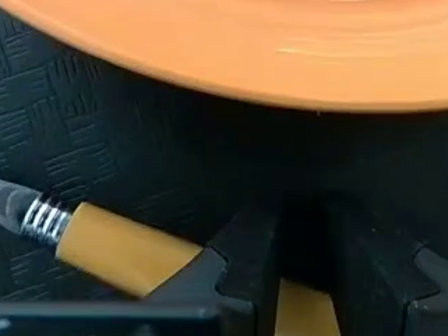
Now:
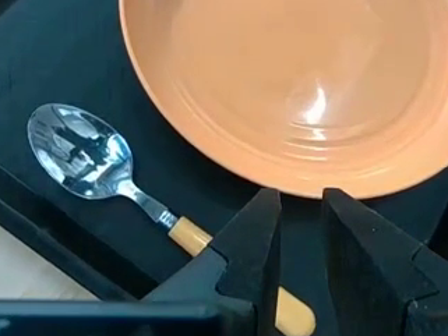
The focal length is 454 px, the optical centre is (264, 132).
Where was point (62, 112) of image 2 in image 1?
out of view
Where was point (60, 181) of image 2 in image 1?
out of view
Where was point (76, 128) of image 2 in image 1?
out of view
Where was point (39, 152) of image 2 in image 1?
out of view
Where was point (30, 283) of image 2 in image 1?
out of view
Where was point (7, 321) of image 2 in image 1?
on the gripper
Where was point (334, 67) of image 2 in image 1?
out of view
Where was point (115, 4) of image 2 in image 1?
out of view
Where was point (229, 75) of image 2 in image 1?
out of view
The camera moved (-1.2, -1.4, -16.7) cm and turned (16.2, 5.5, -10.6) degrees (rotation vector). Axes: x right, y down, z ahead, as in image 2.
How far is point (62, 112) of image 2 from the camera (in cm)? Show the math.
Match in image 1: out of view, so can't triangulate
Depth ≈ 24.8 cm
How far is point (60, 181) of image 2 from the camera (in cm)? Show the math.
Match in image 1: out of view, so can't triangulate
Depth ≈ 24.7 cm
